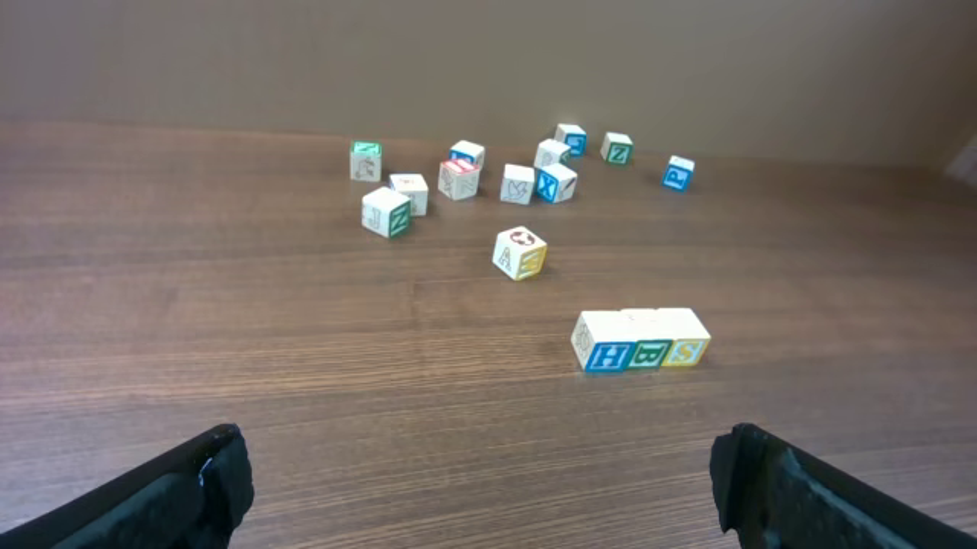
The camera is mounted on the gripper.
The W-marked cube at pixel (364, 151) is to the right of the end effector, true? Return a boolean.
=> False
Along the approach direction, how far is the W-marked cube at pixel (364, 151) past the fingertips?
=> 42.3 cm.
